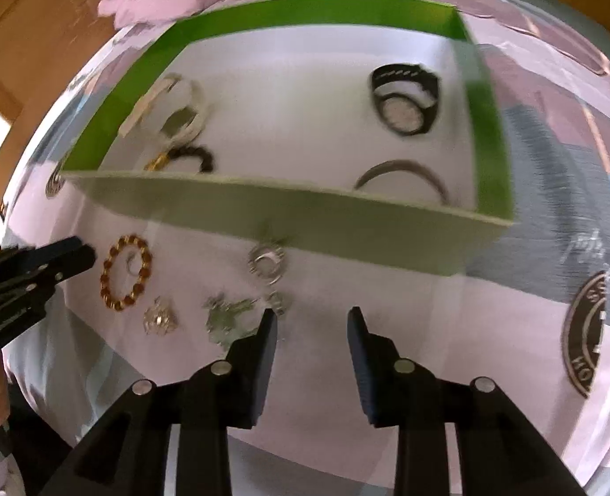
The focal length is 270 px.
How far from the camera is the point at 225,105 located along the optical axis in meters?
0.215

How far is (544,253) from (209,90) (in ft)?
1.041

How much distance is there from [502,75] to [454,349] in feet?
0.818

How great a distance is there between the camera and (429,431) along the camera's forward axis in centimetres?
4.9

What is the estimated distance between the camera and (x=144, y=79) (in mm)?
187

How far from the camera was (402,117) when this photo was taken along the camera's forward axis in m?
0.156

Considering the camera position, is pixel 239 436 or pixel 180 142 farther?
pixel 180 142

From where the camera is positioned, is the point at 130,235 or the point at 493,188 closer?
the point at 493,188

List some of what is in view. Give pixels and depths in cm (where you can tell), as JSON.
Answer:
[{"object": "green stone bracelet", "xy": [225, 313]}, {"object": "round silver pendant", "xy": [268, 263], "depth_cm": 15.9}, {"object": "bangle", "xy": [401, 172]}]

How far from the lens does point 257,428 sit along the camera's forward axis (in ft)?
0.419

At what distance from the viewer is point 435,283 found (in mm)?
137

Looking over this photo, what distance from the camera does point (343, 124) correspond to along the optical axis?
0.183 meters

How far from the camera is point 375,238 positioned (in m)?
0.114

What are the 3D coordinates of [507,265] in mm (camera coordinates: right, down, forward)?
(121, 11, 130)

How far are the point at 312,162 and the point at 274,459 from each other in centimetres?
18.7

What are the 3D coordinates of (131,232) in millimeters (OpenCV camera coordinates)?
(-141, -12, 189)

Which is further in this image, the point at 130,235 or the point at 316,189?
the point at 130,235

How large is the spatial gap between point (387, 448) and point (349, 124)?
0.209 metres
